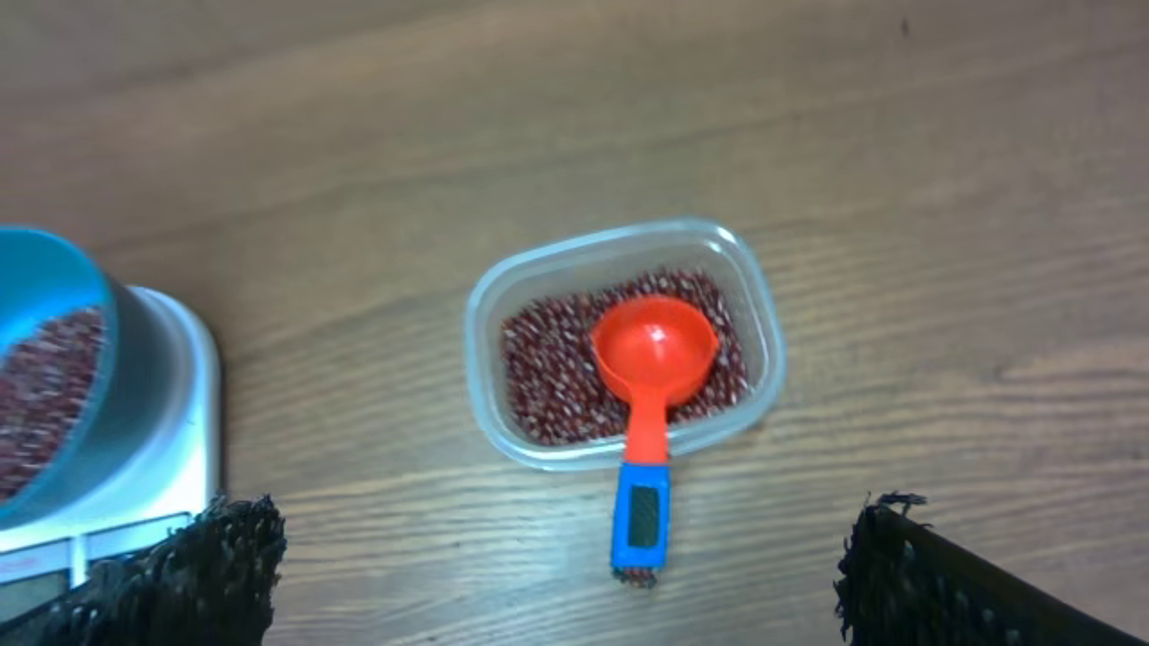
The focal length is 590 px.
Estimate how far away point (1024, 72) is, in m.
0.403
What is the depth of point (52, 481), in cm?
27.5
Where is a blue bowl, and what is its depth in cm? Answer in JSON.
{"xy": [54, 284], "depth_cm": 35.7}
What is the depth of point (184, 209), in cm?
44.2
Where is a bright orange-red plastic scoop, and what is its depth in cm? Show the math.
Position in the image: (652, 334)
Edges: (612, 391), (709, 364)
Size in the image = sqrt((709 - 612)^2 + (391 - 364)^2) = 101 px
True size: about 5.4 cm
Depth = focal length * true size / size in the image = 590 * 5.4 / 101 = 31.5 cm
